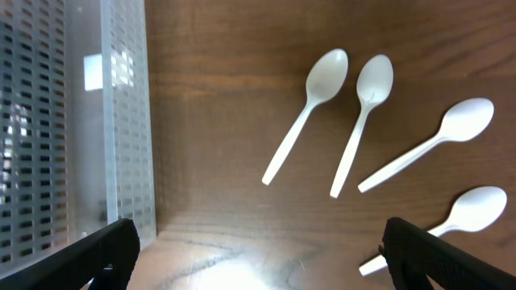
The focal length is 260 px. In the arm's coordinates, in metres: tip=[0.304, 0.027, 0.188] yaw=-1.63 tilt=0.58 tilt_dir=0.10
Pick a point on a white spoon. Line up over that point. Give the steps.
White spoon: at (326, 76)
Going straight down, the gripper lands at: (275, 200)
Offset right in the picture ≈ 0.057 m
Offset up in the picture ≈ 0.136 m
Picture right, in the arm's axes = (cos(yaw), sin(yaw)) = (cos(-1.63), sin(-1.63)) = (-0.059, -0.998)
Picture up, in the arm's axes = (-sin(yaw), cos(yaw)) = (0.998, -0.059)
Move = offset right × picture right + offset up × picture up = 0.057 × (-0.059, -0.998) + 0.136 × (0.998, -0.059) = (0.132, -0.065) m
Goal = tip + move = (0.304, 0.027) + (0.132, -0.065) = (0.436, -0.038) m
Distance to move = √(0.132² + (-0.065)²) = 0.147 m
Already lined up (within 0.02 m)? 0.147 ≥ 0.02, so no
